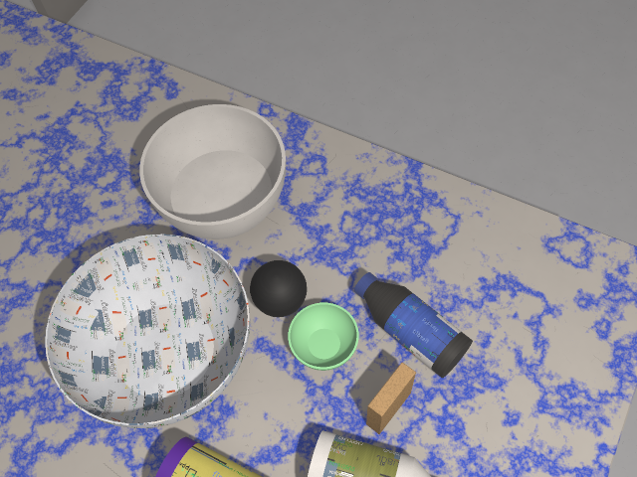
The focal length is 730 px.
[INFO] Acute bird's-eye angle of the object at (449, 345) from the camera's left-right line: 43 degrees
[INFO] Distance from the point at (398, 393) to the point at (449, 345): 87 mm
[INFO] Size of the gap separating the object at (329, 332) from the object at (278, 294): 5 mm
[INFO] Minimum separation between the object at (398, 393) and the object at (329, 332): 55 mm
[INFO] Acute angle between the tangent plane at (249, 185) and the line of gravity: 90 degrees
